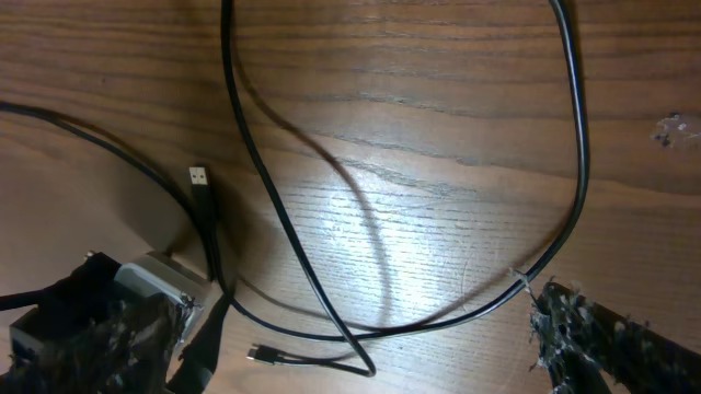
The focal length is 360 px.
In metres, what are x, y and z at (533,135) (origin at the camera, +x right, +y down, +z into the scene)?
(0.093, -0.030, 0.176)

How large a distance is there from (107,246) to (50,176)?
70 mm

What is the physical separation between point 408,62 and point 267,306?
209 mm

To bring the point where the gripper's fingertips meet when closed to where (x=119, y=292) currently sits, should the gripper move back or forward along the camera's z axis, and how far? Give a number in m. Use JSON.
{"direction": "forward", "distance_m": 0.072}

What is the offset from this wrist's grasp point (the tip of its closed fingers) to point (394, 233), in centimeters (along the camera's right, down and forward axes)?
(3.0, -1.1, 12.7)

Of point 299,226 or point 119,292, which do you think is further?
point 299,226

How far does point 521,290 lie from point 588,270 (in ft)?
0.123

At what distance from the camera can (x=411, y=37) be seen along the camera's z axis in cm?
17.1

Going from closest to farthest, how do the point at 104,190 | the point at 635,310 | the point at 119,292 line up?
the point at 119,292 < the point at 635,310 < the point at 104,190

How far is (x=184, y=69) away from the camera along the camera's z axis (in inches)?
8.23

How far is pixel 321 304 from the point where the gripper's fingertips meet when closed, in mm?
178

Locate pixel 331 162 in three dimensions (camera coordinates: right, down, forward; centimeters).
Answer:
(-0.9, -1.9, 21.1)

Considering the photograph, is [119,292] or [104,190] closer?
[119,292]

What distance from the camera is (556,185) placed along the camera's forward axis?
0.183 metres

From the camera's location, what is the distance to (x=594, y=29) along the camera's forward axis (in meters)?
0.151

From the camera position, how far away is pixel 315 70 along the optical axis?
189mm

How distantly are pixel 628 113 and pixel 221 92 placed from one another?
210 millimetres

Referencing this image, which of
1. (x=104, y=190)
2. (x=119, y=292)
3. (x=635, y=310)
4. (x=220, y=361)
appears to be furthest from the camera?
(x=220, y=361)

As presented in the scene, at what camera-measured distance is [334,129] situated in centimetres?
20.2

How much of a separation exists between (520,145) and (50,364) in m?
0.191

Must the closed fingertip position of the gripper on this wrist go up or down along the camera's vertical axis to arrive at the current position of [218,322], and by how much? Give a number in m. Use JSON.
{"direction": "down", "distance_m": 0.054}

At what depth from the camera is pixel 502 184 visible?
19.1 centimetres

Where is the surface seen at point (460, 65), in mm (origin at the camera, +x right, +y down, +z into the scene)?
(55, -63, 171)

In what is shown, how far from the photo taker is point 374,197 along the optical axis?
214mm

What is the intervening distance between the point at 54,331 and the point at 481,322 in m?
0.245

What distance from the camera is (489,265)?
21.4 cm

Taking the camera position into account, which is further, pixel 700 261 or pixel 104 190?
pixel 104 190
